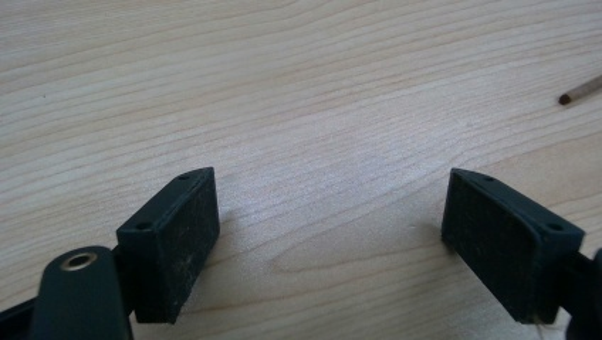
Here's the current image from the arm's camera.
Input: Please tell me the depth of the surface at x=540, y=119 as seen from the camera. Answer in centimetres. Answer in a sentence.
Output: From the viewpoint of this photo, the surface at x=540, y=119 is 9.6 centimetres away.
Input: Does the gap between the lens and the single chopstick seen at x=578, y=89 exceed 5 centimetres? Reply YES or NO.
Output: YES.
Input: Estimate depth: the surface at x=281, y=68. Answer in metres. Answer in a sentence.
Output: The surface at x=281, y=68 is at a depth of 0.100 metres.
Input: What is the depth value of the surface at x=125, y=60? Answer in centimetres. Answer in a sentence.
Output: The distance between the lens and the surface at x=125, y=60 is 9.9 centimetres.
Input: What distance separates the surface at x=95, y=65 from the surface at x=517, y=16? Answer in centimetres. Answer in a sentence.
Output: As the crow flies, the surface at x=95, y=65 to the surface at x=517, y=16 is 15.1 centimetres.
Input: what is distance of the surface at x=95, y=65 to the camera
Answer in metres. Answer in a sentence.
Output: Along the camera's viewing axis, the surface at x=95, y=65 is 0.098 metres out.
